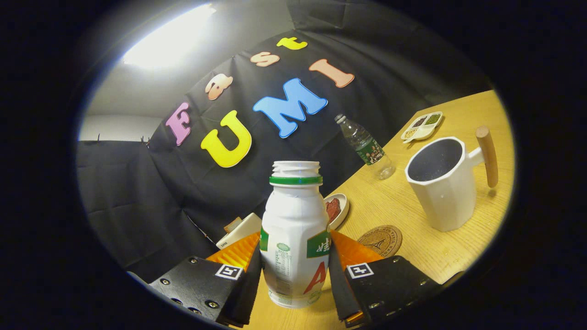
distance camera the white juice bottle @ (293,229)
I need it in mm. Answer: Maybe 89 mm.
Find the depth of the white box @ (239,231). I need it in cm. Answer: Approximately 37.5 cm.
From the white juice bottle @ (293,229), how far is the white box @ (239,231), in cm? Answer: Looks like 36.5 cm.
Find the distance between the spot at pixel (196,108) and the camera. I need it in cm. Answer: The camera is 81.6 cm from the spot at pixel (196,108).
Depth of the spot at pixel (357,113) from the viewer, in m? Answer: Approximately 0.733 m.
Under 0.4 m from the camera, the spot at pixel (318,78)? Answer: No
